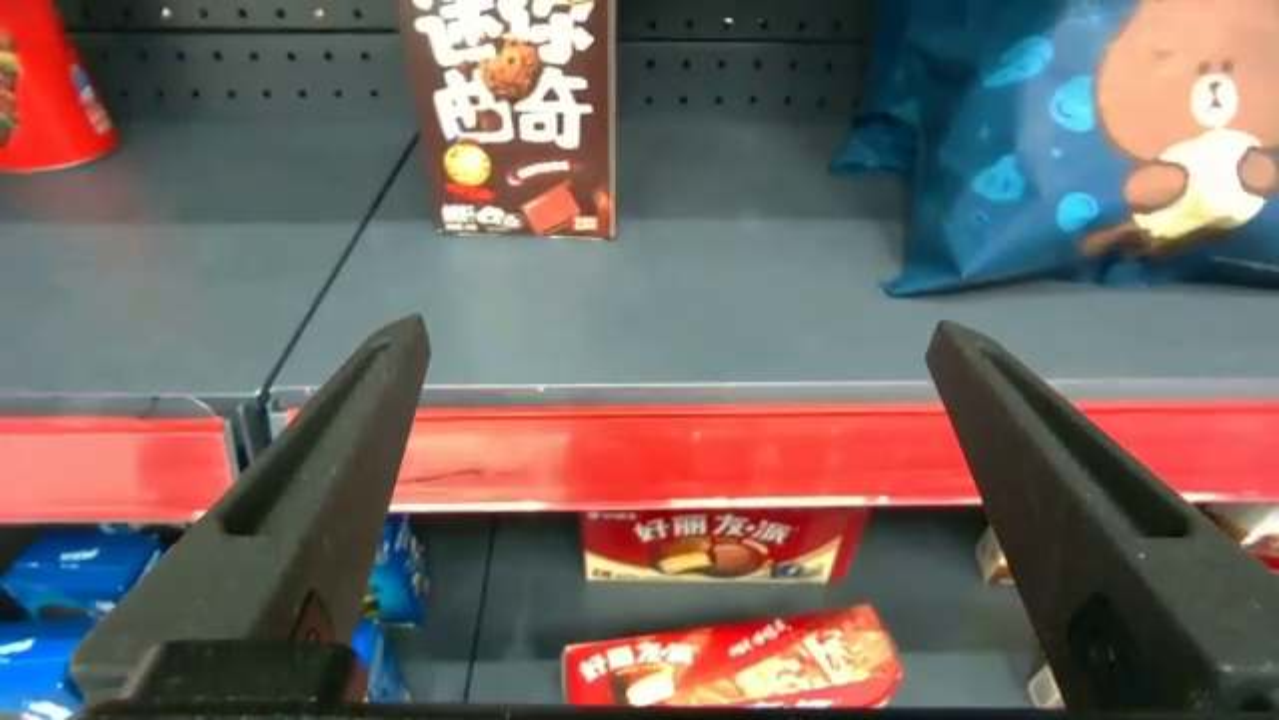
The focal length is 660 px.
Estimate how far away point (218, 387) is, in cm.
24.6
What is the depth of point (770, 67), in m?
0.450
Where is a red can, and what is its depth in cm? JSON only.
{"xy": [54, 123], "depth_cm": 37.8}
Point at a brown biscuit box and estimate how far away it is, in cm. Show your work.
Location: (512, 59)
Edge pixels: (418, 119), (614, 119)
Size in pixels = 614 - 418 = 196 px
True size ~ 8.6 cm
Depth = focal length * true size / size in pixels = 660 * 8.6 / 196 = 29.0 cm
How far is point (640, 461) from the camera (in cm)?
25.0
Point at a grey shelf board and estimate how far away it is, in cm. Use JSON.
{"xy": [956, 621], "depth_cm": 62.3}
